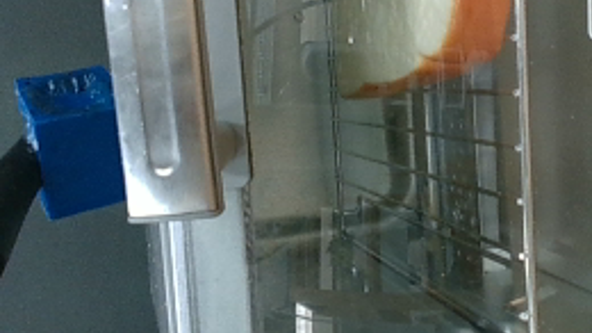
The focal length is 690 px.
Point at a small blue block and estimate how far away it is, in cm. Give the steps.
Pixel: (67, 108)
Endpoints: (61, 74), (83, 209)
Apparent span = √((83 - 61)² + (209 - 74)²) = 137 px
Actual span ≈ 6.1 cm
Depth = focal length · actual span / apparent span = 690 · 6.1 / 137 = 30.7 cm
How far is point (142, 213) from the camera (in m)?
0.163
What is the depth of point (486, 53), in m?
0.230
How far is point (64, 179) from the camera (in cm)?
29.4
